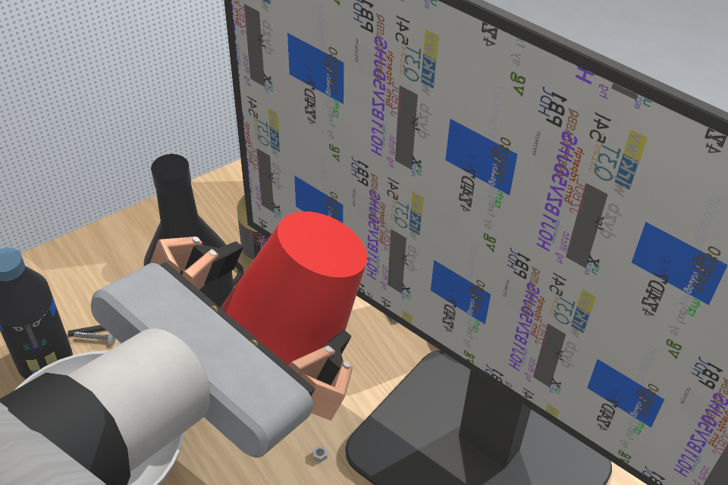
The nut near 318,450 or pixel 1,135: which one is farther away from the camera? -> pixel 1,135
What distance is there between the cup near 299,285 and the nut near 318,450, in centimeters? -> 36.9
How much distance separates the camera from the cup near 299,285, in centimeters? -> 61.4
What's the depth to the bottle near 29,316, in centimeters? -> 91.1
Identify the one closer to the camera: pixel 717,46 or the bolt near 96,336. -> bolt near 96,336
